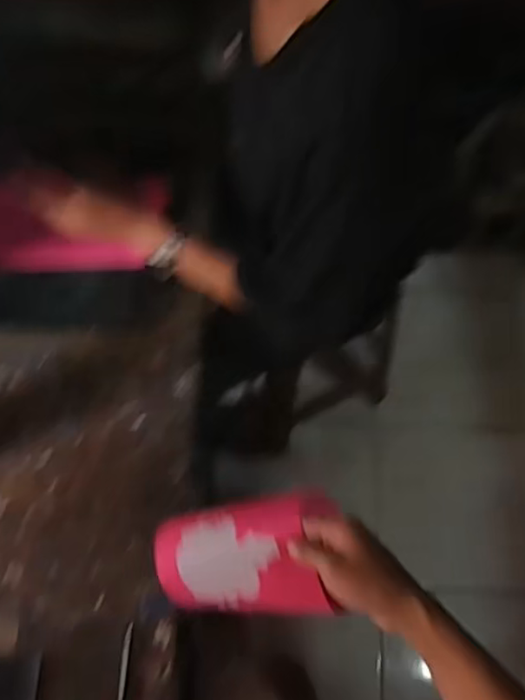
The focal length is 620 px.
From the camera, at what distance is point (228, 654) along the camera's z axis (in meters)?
1.258

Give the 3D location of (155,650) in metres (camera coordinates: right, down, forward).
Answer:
(-0.140, 0.395, 0.757)

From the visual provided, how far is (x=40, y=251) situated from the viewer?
1.163m

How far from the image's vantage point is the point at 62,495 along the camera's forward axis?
2.785 feet

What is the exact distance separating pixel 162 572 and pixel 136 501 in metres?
0.270

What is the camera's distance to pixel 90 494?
2.790ft

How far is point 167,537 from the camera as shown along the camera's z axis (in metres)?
0.606

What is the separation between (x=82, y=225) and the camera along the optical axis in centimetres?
88.1

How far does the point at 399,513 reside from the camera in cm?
203.2

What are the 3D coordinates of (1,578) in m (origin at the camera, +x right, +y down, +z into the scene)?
(-0.352, 0.312, 0.792)

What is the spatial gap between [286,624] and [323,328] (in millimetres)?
771

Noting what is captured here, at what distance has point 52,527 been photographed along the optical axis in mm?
827

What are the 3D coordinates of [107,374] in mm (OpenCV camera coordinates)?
(-238, 45, 949)

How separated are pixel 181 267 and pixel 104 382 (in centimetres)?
22.0

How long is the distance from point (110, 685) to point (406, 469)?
148.6cm

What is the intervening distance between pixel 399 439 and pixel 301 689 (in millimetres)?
1024

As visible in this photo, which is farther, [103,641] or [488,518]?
[488,518]

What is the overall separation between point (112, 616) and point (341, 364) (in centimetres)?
83.7

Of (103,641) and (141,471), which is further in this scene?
(141,471)

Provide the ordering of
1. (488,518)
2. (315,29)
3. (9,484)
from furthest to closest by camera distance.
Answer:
1. (488,518)
2. (9,484)
3. (315,29)

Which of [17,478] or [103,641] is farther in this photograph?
[17,478]

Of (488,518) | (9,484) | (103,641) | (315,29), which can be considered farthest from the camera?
(488,518)

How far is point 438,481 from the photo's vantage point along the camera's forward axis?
78.83 inches
